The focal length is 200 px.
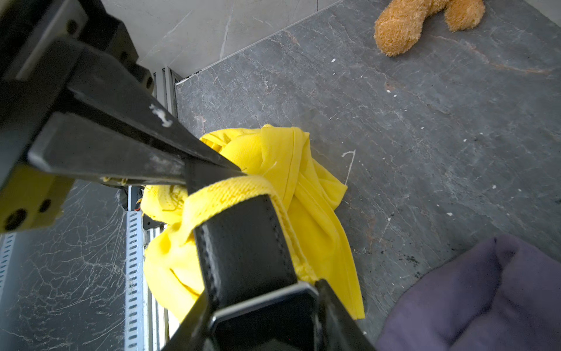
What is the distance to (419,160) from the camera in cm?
30.9

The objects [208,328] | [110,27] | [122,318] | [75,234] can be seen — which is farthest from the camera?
[75,234]

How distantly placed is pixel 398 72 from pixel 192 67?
1.706 ft

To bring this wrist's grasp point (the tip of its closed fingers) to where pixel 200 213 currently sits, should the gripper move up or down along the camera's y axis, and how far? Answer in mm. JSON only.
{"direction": "up", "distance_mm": 37}

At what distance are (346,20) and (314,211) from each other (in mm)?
417

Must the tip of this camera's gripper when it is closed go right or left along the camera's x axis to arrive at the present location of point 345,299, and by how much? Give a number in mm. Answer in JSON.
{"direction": "right", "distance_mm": 102}

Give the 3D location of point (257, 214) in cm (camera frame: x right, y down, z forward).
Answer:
(-0.6, 1.5, 8.4)

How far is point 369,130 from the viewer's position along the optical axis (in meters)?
0.35

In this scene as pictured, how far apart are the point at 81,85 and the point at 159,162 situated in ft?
0.13

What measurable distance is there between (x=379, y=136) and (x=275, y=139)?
18.4 cm

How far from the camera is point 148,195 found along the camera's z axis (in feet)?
0.46

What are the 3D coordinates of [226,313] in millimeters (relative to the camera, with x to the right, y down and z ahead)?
(-15, 44, 68)

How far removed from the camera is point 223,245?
7.7 centimetres

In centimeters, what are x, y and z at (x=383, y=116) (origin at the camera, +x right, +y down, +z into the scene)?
(20.1, -9.7, 34.8)

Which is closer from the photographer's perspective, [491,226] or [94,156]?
[94,156]

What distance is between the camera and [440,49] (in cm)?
36.0

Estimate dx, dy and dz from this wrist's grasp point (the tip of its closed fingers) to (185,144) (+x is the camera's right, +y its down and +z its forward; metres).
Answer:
(-0.043, -0.065, 0.003)

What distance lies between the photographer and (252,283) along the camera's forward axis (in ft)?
0.24

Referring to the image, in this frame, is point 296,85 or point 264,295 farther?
point 296,85

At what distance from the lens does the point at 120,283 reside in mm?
377

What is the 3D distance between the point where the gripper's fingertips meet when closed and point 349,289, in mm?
231

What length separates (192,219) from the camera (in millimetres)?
79

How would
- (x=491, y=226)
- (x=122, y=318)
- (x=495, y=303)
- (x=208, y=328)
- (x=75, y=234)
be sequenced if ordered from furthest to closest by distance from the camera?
1. (x=75, y=234)
2. (x=122, y=318)
3. (x=491, y=226)
4. (x=495, y=303)
5. (x=208, y=328)

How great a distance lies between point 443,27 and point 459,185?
293 millimetres

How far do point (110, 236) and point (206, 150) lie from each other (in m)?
0.46

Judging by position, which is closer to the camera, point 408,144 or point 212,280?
point 212,280

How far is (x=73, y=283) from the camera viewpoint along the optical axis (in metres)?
0.41
